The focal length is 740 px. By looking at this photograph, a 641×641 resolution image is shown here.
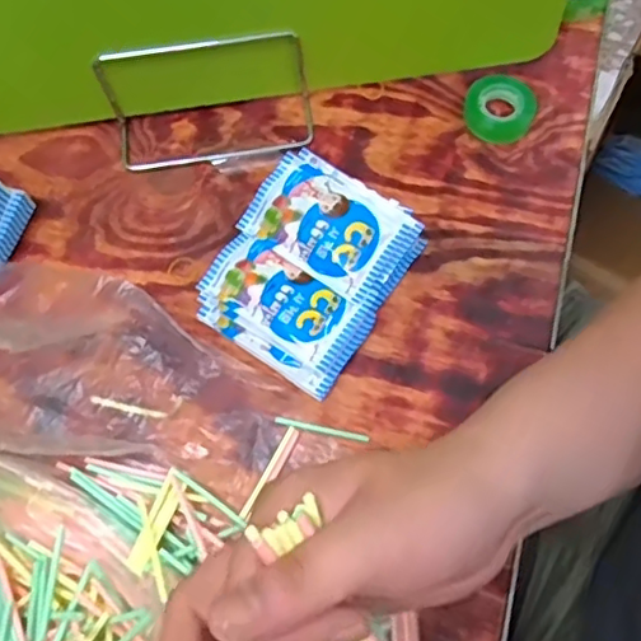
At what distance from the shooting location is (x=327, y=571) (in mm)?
248

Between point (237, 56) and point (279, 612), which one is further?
point (237, 56)

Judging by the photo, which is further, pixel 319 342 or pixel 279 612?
pixel 319 342

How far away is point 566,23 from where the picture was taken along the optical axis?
1.889ft

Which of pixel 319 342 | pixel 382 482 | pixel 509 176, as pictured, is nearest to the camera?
pixel 382 482

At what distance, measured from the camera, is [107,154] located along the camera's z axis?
22.25 inches

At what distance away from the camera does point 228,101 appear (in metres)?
0.565

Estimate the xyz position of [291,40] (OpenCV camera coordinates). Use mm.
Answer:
(-20, -201, 509)

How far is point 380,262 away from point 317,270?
1.68 inches

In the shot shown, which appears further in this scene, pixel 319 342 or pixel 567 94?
pixel 567 94

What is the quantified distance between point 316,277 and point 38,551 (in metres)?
0.232

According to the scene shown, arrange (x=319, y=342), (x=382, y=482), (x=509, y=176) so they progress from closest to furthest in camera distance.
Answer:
(x=382, y=482), (x=319, y=342), (x=509, y=176)

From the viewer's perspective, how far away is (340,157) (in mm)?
551

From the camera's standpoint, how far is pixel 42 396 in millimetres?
478

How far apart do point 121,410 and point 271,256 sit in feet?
0.453

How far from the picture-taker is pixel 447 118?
0.561 m

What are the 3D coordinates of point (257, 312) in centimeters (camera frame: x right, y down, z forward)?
(-4.1, -0.8, 48.8)

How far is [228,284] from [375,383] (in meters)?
0.117

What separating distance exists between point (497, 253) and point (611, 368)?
20.3cm

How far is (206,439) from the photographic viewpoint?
1.599 ft

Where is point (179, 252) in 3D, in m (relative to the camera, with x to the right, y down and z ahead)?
(-0.101, -0.052, 0.536)

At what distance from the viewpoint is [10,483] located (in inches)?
18.51

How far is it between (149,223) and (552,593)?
372mm
